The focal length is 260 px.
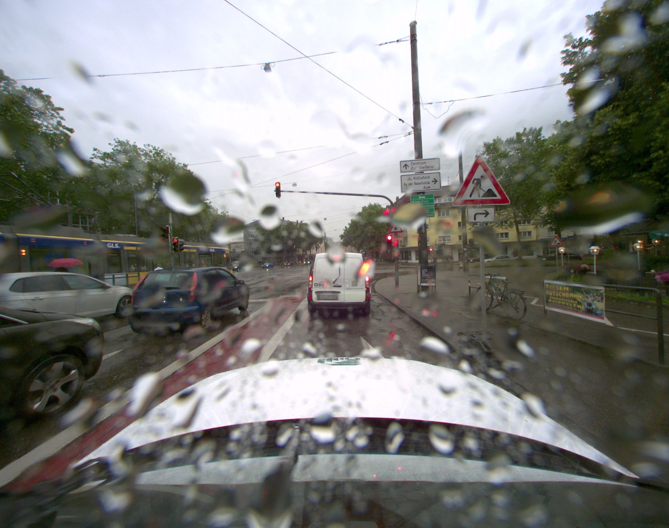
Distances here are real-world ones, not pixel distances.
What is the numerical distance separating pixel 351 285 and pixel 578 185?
17.4 m

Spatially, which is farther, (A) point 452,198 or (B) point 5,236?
(B) point 5,236

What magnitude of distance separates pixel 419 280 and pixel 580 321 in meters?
5.51

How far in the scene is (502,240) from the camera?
51994 millimetres

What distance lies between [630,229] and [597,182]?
7.94 metres

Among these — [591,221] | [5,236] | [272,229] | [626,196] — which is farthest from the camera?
[272,229]

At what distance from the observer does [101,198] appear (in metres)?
34.4

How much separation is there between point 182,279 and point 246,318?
6.51 ft

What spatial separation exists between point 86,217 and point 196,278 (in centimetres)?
5658

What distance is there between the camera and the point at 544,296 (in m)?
5.59

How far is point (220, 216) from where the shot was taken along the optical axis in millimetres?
72859

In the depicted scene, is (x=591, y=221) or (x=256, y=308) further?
(x=591, y=221)

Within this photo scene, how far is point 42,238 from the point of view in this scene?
35.5 ft

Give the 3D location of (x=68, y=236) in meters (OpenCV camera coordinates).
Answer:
(-12.23, -1.23, 12.02)

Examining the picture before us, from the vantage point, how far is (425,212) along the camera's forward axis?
11.3 meters

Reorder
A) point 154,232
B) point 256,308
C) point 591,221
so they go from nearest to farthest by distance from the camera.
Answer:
point 256,308
point 591,221
point 154,232

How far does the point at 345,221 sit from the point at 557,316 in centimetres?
651

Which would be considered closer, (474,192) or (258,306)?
(474,192)

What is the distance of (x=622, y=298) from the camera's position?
1066 cm

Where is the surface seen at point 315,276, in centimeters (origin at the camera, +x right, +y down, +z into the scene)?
(-51, 32, 703)

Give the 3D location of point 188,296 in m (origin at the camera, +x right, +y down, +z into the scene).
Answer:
(-3.13, 0.69, 5.62)

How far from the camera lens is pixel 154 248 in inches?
643

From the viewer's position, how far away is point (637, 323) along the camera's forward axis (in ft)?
22.6
